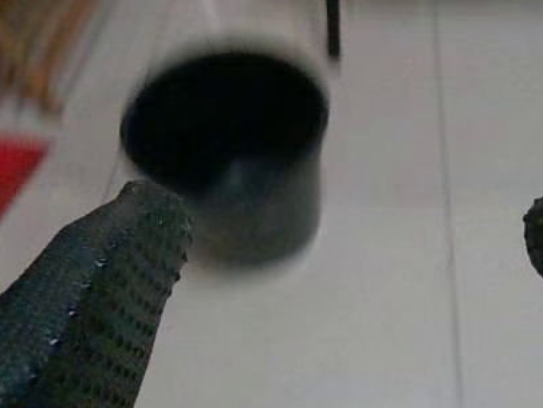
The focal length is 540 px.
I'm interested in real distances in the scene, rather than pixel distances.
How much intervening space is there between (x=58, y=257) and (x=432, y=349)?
73.0 centimetres

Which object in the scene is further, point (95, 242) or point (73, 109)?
point (73, 109)

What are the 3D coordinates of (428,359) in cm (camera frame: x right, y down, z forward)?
(21.0, 20.6, 73.0)

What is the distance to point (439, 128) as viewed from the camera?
883 millimetres

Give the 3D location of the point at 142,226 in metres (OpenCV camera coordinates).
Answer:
(-0.019, 0.003, 0.085)

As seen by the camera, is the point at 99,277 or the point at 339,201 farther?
the point at 339,201

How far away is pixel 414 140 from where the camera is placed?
88.0 centimetres

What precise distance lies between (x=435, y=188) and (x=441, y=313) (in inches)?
7.71

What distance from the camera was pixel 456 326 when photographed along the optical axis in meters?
0.742

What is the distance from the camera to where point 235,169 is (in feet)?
2.919

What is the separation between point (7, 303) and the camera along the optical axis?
0.220ft

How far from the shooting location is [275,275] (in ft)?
2.723

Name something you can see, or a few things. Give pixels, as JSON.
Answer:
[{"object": "bin", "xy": [228, 142]}]

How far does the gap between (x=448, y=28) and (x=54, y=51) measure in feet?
2.470

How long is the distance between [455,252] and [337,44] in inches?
16.59

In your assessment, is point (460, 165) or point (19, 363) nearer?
point (19, 363)

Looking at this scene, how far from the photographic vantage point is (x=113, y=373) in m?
0.078

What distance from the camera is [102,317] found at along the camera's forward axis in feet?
0.241
